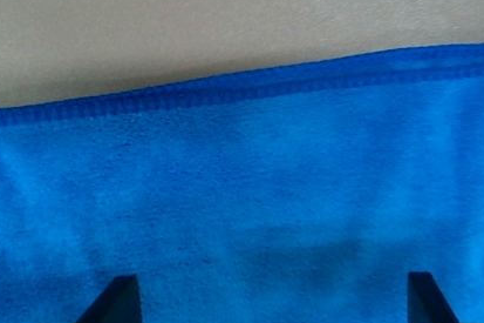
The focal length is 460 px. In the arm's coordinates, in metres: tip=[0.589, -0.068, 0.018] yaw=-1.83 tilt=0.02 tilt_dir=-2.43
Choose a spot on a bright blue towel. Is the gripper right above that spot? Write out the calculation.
Bright blue towel: pixel (271, 200)
Where the gripper would land: (275, 269)
Gap right in the image ≈ -0.001 m
Gap up in the image ≈ 0.027 m
Image right, in the arm's axes = (cos(yaw), sin(yaw)) = (cos(-1.83), sin(-1.83)) = (-0.256, -0.967)
Image up, in the arm's axes = (-sin(yaw), cos(yaw)) = (0.967, -0.256)
Move = gap right × image right + gap up × image up = -0.001 × (-0.256, -0.967) + 0.027 × (0.967, -0.256) = (0.026, -0.006) m
Goal = tip + move = (0.589, -0.068) + (0.026, -0.006) = (0.615, -0.074) m
Length of the move = √(0.026² + (-0.006)²) = 0.027 m
Lined up (within 0.02 m)? 0.027 ≥ 0.02, so no
